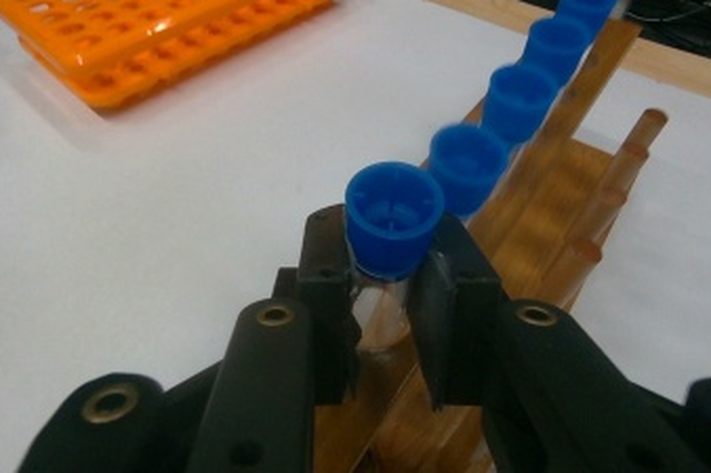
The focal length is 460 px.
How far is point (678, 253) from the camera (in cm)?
23.1
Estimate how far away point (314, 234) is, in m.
0.090
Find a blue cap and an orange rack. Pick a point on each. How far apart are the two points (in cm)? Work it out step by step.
Blue cap: at (394, 194), depth ≈ 8.1 cm
Orange rack: at (123, 26), depth ≈ 29.8 cm
Difference in the image plane ≈ 19.3 cm
Depth difference = 29.8 - 8.1 = 21.7 cm
Straight-line distance = sqrt(difference in the image plane^2 + depth difference^2) = sqrt(19.3^2 + 21.7^2) = 29.0 cm
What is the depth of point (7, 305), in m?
0.216
